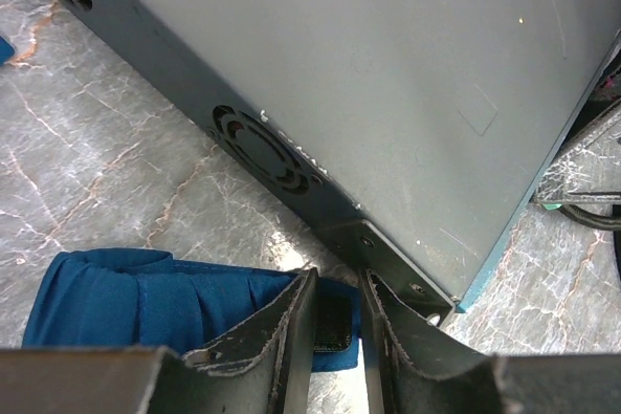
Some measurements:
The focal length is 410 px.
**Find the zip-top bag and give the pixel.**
not in the image

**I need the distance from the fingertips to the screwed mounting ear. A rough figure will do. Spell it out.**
two centimetres

